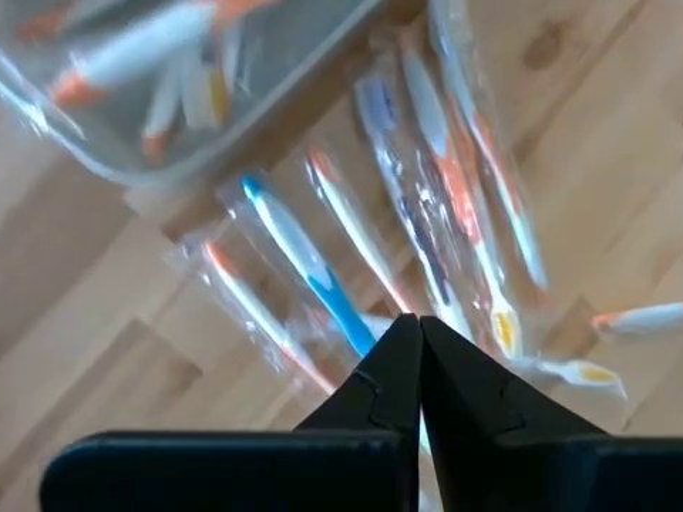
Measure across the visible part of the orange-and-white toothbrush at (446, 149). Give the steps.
Physical size ≈ 18.0 cm
Opposite edges: (406, 35), (519, 356)
Size in pixels = sqrt((519 - 406)^2 + (356 - 35)^2) = 340 px
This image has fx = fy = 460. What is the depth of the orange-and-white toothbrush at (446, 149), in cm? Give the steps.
Distance from the camera = focal length * physical size / size in pixels = 460 * 18.0 / 340 = 24.4 cm
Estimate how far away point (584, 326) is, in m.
0.278
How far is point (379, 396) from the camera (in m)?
0.066
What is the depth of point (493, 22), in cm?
25.8
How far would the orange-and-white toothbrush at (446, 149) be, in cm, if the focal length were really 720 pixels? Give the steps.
Distance from the camera = focal length * physical size / size in pixels = 720 * 18.0 / 340 = 38.1 cm
